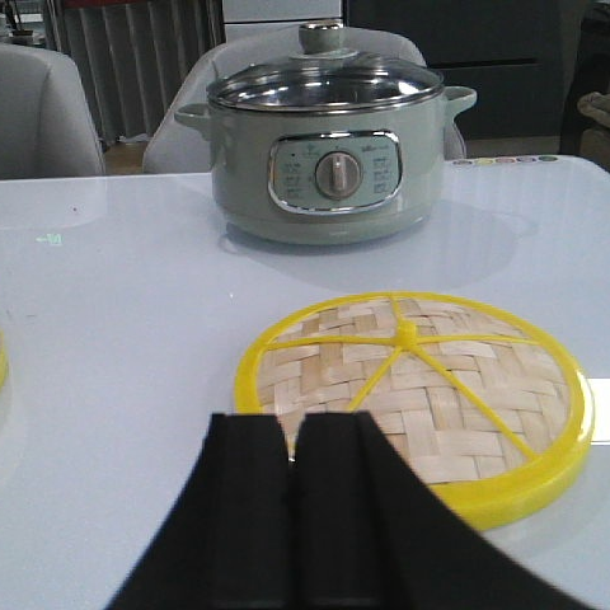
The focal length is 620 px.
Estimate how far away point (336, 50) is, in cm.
61.8
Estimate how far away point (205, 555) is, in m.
0.076
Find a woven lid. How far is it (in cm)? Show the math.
Location: (416, 380)
Opposite edges: (275, 326), (583, 459)
Span in the image = sqrt((583 - 275)^2 + (459 - 326)^2) = 335 px
Physical span ≈ 21.3 cm
Distance from the camera = focal length * physical span / span in the image = 620 * 21.3 / 335 = 39.4 cm
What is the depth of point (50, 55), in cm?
97.3
